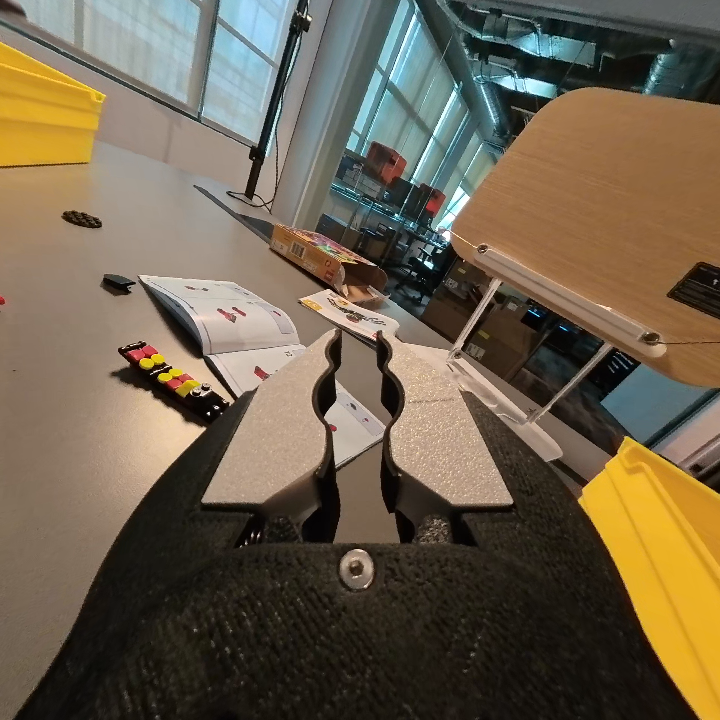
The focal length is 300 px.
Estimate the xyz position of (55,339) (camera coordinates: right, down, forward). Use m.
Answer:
(-0.196, -0.013, 0.194)

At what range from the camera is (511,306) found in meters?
3.660

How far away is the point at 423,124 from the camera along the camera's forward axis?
4682mm

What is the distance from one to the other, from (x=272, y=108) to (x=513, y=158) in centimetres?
72.7

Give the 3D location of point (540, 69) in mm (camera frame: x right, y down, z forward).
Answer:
(1959, -3145, 3271)

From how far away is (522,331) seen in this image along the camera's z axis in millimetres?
2574

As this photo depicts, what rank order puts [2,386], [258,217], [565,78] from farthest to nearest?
[565,78] > [258,217] > [2,386]

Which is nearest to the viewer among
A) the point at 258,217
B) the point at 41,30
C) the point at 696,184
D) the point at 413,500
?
the point at 413,500

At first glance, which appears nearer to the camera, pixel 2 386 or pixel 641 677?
pixel 641 677

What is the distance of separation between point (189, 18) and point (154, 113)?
70.4cm

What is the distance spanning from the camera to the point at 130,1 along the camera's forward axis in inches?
78.09

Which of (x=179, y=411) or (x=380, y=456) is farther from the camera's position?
(x=380, y=456)

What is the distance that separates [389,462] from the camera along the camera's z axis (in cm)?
7.4

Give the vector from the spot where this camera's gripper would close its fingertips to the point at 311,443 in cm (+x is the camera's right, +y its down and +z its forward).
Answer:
(-1.2, 3.5, -7.5)

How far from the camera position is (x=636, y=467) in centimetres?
18.9

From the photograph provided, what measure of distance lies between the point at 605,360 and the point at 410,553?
577.8 cm

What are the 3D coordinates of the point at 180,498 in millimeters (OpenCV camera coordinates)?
(-39, 30, 65)

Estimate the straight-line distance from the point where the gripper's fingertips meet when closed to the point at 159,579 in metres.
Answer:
0.118

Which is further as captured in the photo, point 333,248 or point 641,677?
point 333,248

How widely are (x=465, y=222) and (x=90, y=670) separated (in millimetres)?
473

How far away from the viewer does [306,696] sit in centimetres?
3.8

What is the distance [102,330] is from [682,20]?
10.448 feet

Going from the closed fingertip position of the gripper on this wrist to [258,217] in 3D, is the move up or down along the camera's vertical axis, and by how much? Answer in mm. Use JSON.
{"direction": "up", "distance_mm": 325}

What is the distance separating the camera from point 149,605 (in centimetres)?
4.9

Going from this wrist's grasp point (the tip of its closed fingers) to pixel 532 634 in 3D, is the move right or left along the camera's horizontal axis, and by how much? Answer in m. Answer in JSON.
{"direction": "right", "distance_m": 0.025}

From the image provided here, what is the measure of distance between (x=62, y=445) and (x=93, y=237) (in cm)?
27.6

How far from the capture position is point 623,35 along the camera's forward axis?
7.754 ft
